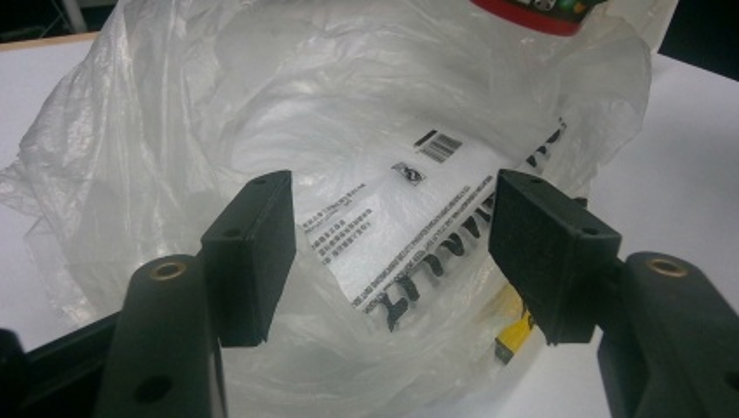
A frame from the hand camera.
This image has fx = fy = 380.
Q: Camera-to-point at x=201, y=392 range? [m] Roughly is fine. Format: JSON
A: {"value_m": 0.05}
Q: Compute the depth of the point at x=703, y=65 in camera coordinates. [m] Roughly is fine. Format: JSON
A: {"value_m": 0.58}
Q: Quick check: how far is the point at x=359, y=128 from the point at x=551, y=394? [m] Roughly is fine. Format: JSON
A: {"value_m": 0.21}
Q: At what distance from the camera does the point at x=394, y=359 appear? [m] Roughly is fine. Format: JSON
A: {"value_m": 0.12}
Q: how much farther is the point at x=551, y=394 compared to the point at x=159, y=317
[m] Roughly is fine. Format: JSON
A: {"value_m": 0.11}
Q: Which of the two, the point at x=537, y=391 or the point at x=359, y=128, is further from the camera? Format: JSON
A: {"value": "point at x=359, y=128"}
